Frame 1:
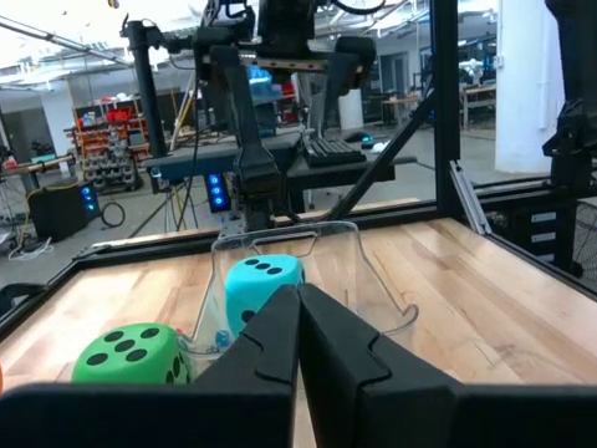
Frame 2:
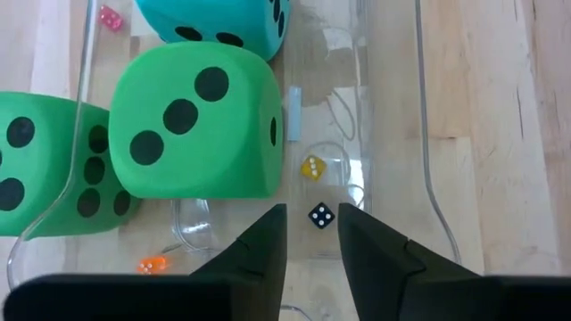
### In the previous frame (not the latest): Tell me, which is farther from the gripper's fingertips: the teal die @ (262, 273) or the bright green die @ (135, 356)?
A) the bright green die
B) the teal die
B)

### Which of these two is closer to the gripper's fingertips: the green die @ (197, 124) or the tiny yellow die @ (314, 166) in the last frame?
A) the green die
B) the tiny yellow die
A)

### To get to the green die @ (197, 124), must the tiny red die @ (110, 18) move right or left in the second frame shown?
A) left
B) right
B)

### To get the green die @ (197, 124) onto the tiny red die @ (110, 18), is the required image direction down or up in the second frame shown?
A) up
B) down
A)

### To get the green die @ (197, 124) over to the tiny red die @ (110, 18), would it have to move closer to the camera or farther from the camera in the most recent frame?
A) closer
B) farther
B)

